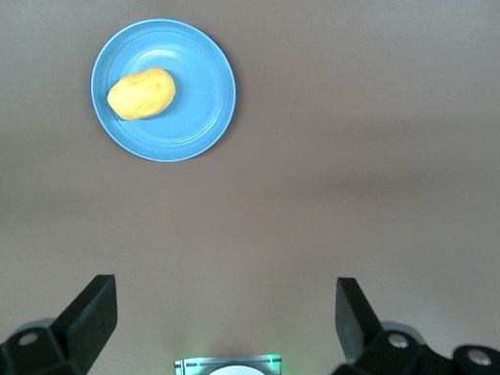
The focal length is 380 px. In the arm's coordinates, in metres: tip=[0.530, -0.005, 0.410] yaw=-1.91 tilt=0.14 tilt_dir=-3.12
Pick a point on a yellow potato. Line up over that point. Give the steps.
Yellow potato: pixel (142, 94)
Spot straight below the gripper: (230, 123)
Offset right in the image ~ -0.113 m
Offset up in the image ~ 0.049 m
Image right, in the arm's axes = (cos(yaw), sin(yaw)) = (cos(-1.91), sin(-1.91)) = (-0.333, -0.943)
Image up, in the arm's axes = (-sin(yaw), cos(yaw)) = (0.943, -0.333)
Move = offset right * image right + offset up * image up = -0.113 * (-0.333, -0.943) + 0.049 * (0.943, -0.333) = (0.084, 0.090) m
Goal = tip + move = (0.530, -0.005) + (0.084, 0.090) = (0.614, 0.085) m
Length of the move = sqrt(0.084**2 + 0.090**2) = 0.123 m
Lined up to begin with (within 0.02 m)? 0.123 >= 0.02, so no
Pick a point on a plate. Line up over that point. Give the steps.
Plate: pixel (186, 129)
Spot straight below the gripper: (230, 123)
Offset right in the image ~ -0.064 m
Offset up in the image ~ -0.008 m
Image right, in the arm's axes = (cos(yaw), sin(yaw)) = (cos(-1.91), sin(-1.91)) = (-0.333, -0.943)
Image up, in the arm's axes = (-sin(yaw), cos(yaw)) = (0.943, -0.333)
Move = offset right * image right + offset up * image up = -0.064 * (-0.333, -0.943) + (-0.008) * (0.943, -0.333) = (0.014, 0.063) m
Goal = tip + move = (0.530, -0.005) + (0.014, 0.063) = (0.544, 0.058) m
Length of the move = sqrt(0.014**2 + 0.063**2) = 0.065 m
Lined up to begin with (within 0.02 m)? 0.065 >= 0.02, so no
